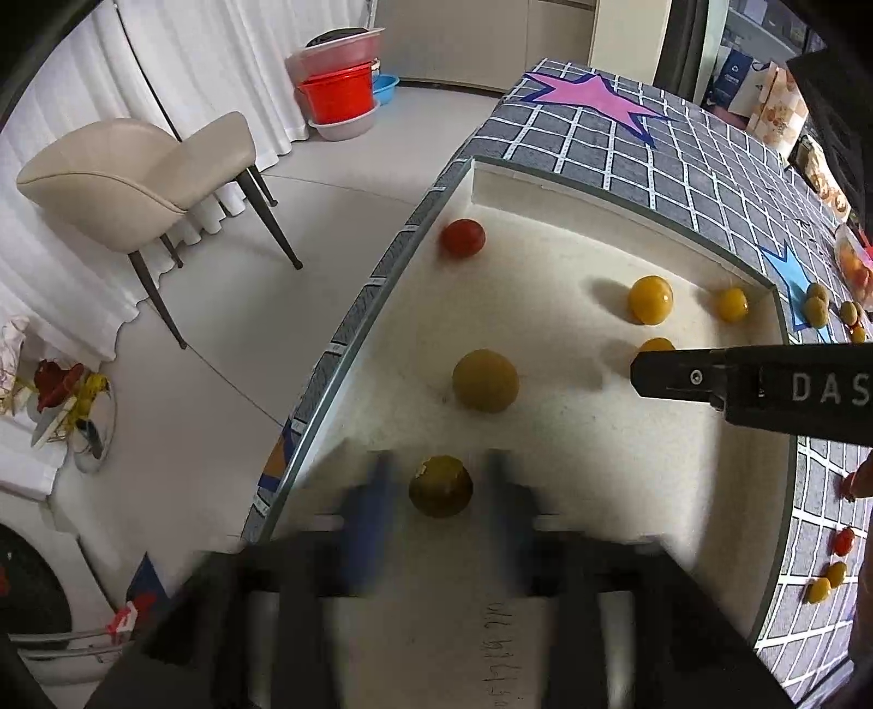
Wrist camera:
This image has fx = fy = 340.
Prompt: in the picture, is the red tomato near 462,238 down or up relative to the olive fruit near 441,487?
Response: up

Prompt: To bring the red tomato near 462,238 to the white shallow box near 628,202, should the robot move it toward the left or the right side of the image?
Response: right

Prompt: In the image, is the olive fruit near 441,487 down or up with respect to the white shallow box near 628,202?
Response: down

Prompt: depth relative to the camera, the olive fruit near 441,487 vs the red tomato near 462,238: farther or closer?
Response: closer

